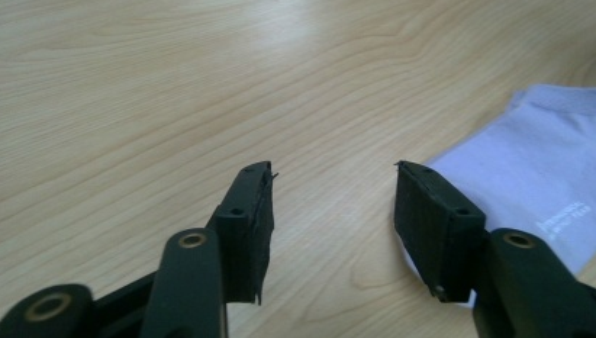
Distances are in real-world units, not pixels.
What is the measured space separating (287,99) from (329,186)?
0.216ft

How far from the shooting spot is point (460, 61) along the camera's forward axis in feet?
0.754

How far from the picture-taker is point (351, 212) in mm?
165

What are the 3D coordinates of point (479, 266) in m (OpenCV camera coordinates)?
(0.043, 0.023, 0.073)

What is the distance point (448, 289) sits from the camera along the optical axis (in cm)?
7.8

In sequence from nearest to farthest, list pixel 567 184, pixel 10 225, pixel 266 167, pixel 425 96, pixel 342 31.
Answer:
pixel 266 167 < pixel 10 225 < pixel 567 184 < pixel 425 96 < pixel 342 31

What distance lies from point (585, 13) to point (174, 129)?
0.352 metres

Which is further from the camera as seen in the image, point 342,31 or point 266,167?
point 342,31

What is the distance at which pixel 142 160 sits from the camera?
173 millimetres

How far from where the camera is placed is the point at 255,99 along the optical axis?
20.0 centimetres

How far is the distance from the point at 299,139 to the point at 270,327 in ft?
0.328

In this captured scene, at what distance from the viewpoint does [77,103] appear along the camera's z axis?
0.621 feet

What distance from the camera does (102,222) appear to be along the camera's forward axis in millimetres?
154

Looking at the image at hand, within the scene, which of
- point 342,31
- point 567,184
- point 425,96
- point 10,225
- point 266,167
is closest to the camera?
point 266,167

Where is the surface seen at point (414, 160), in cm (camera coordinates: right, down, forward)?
(6.8, -0.5, 18.4)

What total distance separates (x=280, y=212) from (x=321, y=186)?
0.027 metres

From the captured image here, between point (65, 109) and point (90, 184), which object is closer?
point (90, 184)

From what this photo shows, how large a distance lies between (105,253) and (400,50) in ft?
0.742

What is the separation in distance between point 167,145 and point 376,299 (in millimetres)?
136

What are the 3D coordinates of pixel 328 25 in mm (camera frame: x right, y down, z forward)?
(23, -110, 241)

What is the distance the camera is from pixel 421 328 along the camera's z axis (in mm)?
140

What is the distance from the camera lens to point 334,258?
0.153 metres

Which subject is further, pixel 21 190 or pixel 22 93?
pixel 22 93
